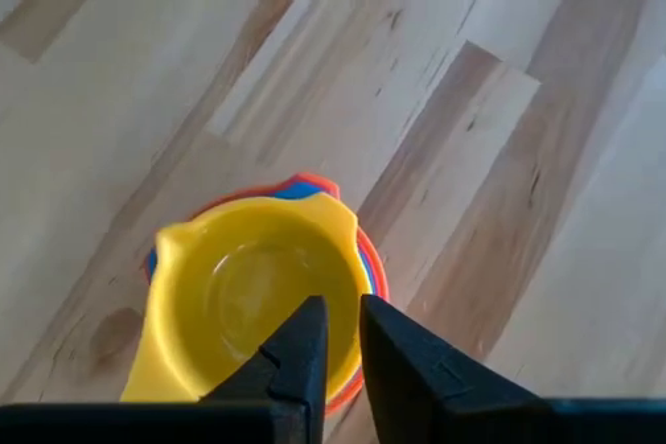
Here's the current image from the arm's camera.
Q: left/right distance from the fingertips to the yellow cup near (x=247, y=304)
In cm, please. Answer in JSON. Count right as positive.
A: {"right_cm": -3.5}
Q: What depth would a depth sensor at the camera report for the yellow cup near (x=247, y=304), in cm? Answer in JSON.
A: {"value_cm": 17.6}
